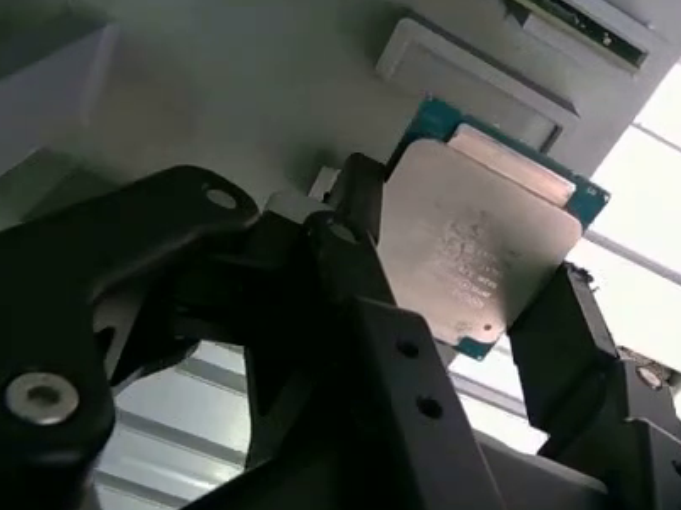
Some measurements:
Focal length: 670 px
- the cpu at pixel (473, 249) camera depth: 14.2 cm
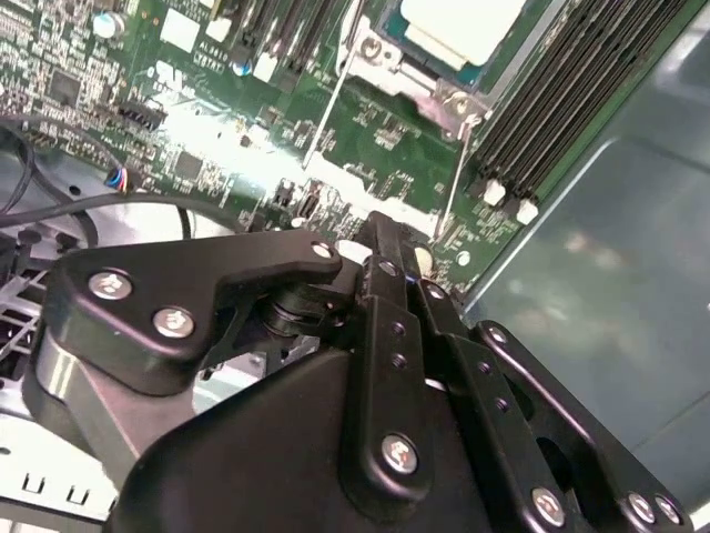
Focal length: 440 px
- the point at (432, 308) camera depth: 12.0 cm
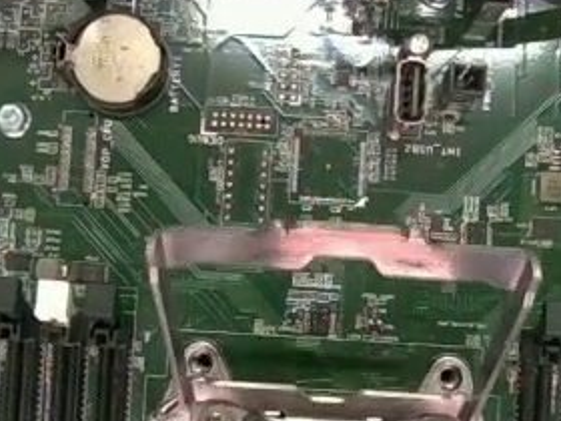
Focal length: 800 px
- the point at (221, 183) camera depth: 18.4 cm
